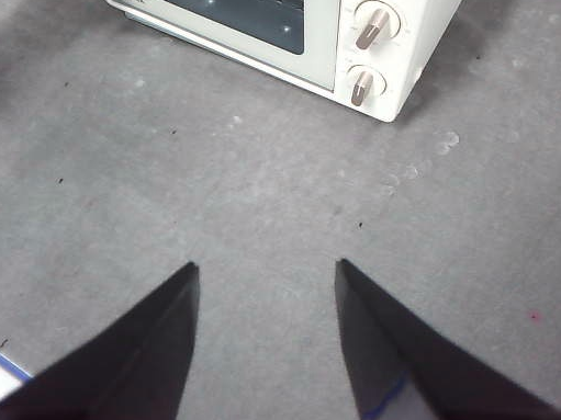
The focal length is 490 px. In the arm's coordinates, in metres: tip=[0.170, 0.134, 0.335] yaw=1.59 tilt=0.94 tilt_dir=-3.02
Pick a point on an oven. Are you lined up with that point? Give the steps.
Oven: pixel (423, 29)
Going straight down, the gripper lands at: (313, 412)
Gap right in the picture ≈ 0.098 m
Gap up in the picture ≈ 0.242 m
Picture right, in the arm's axes = (cos(yaw), sin(yaw)) = (cos(1.59), sin(1.59)) = (-0.019, 1.000)
Picture up, in the arm's axes = (-sin(yaw), cos(yaw)) = (-1.000, -0.019)
Move = gap right · picture right + gap up · picture up = 0.098 · (-0.019, 1.000) + 0.242 · (-1.000, -0.019) = (-0.244, 0.093) m
Goal = tip + move = (0.170, 0.134) + (-0.244, 0.093) = (-0.074, 0.227) m
Length of the move = √((-0.244)² + 0.093²) = 0.261 m
Lined up (within 0.02 m)? 0.261 ≥ 0.02, so no
